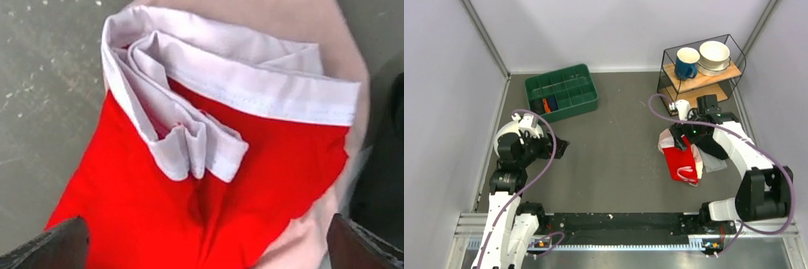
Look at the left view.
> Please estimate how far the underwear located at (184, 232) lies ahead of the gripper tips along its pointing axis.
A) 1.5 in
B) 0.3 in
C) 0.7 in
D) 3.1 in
A
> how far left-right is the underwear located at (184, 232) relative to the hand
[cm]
left by 1.3 cm
